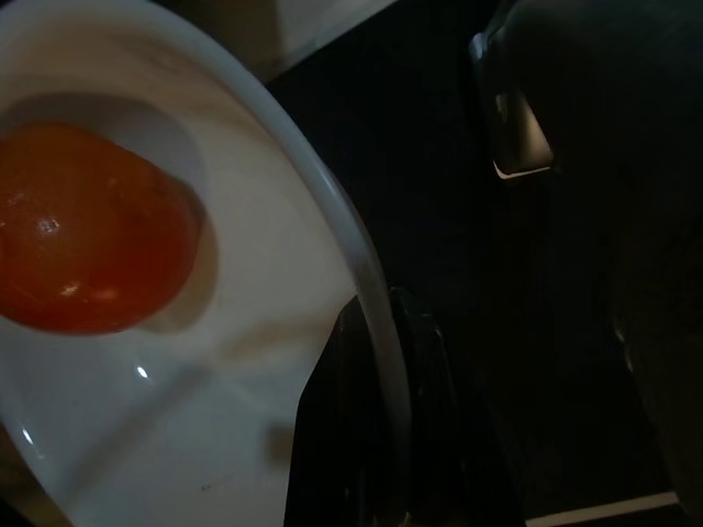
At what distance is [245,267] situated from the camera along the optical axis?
0.130 metres

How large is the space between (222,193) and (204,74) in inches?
2.18

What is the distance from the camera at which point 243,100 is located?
0.218 ft

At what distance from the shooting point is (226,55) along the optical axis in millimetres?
66

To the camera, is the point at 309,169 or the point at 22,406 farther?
the point at 22,406

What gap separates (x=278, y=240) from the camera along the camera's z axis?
4.74 inches

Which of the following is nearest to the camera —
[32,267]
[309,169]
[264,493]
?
[309,169]

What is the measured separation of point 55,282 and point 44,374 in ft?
0.268

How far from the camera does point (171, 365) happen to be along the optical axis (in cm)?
16.0

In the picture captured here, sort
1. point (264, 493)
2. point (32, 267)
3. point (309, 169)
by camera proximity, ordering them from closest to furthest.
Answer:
point (309, 169)
point (32, 267)
point (264, 493)

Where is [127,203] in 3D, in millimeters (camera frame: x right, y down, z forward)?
(-56, -14, 109)

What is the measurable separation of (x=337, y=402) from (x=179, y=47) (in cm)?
5.9

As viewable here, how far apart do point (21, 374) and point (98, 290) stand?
0.271ft

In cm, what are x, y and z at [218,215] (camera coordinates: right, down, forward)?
(-3.8, -1.3, 12.5)

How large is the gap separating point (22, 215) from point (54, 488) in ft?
0.368

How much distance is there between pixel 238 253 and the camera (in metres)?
0.128

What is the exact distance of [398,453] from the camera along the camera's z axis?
2.73 inches

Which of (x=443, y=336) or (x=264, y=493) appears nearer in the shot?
(x=443, y=336)

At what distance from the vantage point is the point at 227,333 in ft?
0.478

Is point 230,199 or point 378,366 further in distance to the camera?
point 230,199

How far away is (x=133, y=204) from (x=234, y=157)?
0.027 meters

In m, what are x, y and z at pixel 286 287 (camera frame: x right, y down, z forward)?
(-0.019, 0.007, 0.125)

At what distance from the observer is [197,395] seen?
6.24 inches
